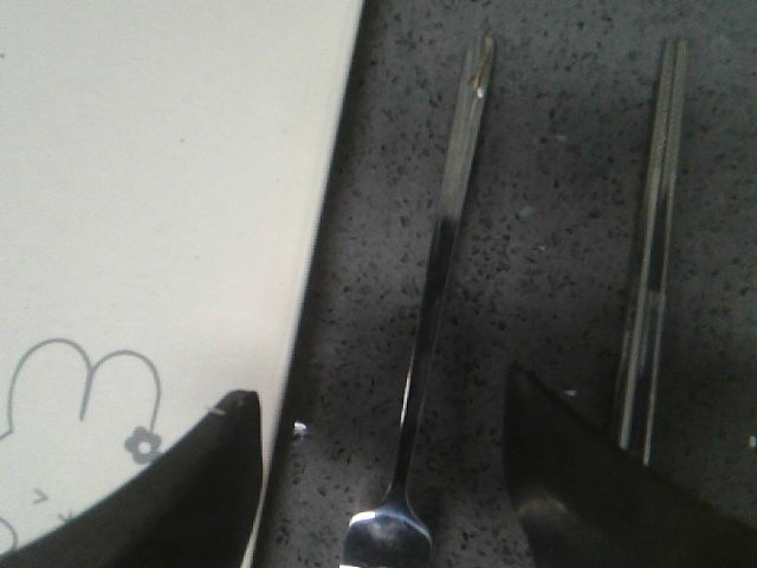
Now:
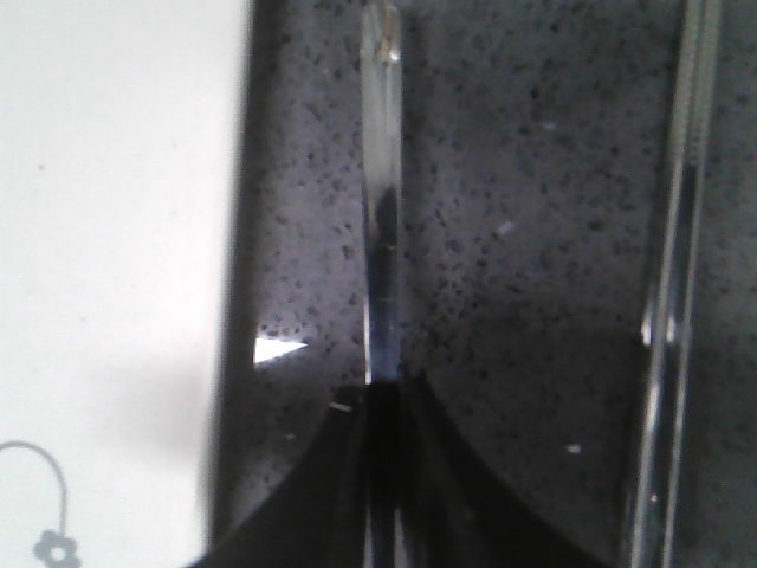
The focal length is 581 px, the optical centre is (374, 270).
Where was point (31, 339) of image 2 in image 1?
[152, 270]
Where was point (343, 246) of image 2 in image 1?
[401, 217]
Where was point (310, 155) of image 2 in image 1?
[382, 147]
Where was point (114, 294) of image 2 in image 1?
[221, 239]
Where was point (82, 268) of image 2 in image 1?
[199, 218]
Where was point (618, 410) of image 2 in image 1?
[607, 360]
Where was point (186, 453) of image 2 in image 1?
[262, 370]
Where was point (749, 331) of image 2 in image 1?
[711, 305]
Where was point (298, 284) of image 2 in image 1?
[364, 243]
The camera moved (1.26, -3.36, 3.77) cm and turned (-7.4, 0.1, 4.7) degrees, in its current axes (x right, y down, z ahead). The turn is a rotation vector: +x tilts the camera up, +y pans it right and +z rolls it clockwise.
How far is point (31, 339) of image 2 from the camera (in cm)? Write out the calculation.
Same point in image 1: (152, 270)
Lens distortion: small
Corrected for the turn = (152, 270) rotated by (7.4, -0.1, -4.7) degrees = (147, 213)
Shift in y = 213 - 339 = -126 px
Pixels from centre = 213 - 270 = -57 px
Depth = (focal length · move down - pixels from centre · move ahead) / shift = (581 · (-3.36) - (-57) · 3.77) / (-126) = (-1952.16 - (-214.89)) / (-126) = -1737.27 / (-126) = 13.8 cm
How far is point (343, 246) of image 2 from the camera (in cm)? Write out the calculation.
Same point in image 1: (401, 217)
Lens distortion: small
Corrected for the turn = (401, 217) rotated by (7.4, -0.1, -4.7) degrees = (393, 138)
Shift in y = 138 - 246 = -108 px
Pixels from centre = 138 - 270 = -132 px
Depth = (focal length · move down - pixels from centre · move ahead) / shift = (581 · (-3.36) - (-132) · 3.77) / (-108) = (-1952.16 - (-497.64)) / (-108) = -1454.52 / (-108) = 13.5 cm
